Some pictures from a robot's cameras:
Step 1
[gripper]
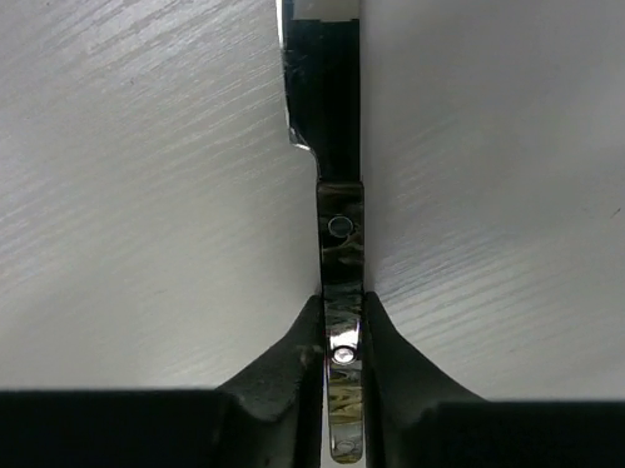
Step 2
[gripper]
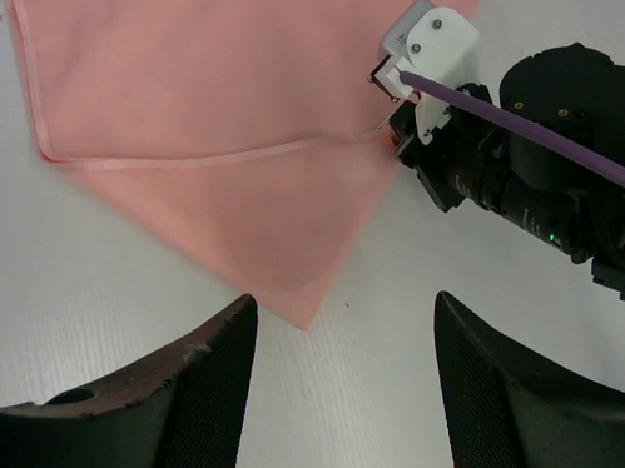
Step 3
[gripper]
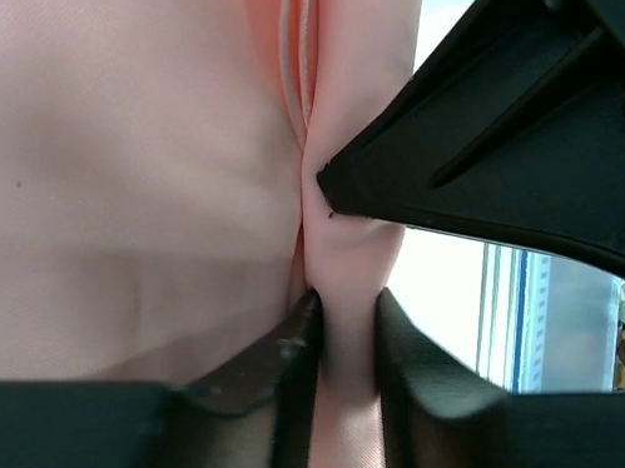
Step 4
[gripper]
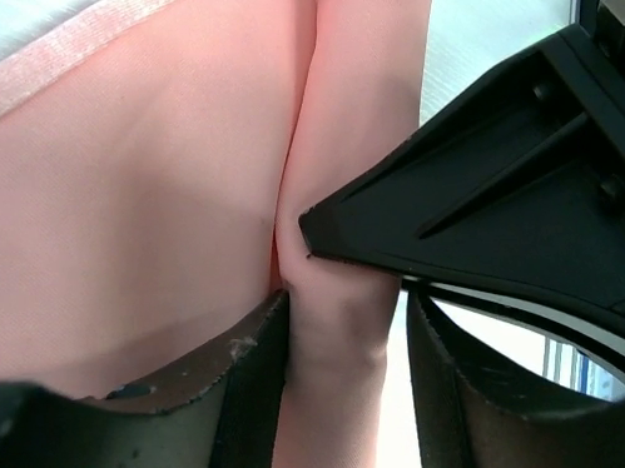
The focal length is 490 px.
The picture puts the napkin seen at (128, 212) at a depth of 4.7 inches.
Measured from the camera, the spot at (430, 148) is 5.0 inches away.
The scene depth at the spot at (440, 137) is 4.9 inches.
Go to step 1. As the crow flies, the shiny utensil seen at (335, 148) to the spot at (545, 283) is 3.0 inches.
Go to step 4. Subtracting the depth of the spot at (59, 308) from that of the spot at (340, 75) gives 1.4 inches.
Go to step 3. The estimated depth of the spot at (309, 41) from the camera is 5.5 inches.
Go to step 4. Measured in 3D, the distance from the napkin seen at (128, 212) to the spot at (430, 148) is 3.0 inches.
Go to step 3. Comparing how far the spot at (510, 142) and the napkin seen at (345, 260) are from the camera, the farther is the napkin seen at (345, 260).
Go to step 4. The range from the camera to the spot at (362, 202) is 5.1 inches.
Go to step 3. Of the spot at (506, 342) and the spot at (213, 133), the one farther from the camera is the spot at (506, 342).
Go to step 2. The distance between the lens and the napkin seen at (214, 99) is 16.9 inches.
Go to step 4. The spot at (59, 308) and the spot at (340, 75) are 3.8 inches apart.
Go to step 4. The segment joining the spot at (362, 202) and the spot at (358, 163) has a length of 0.7 inches.
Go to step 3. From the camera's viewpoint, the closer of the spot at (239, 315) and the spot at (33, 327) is the spot at (33, 327).
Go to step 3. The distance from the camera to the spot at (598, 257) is 3.4 inches.
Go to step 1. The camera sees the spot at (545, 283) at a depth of 5.6 inches.
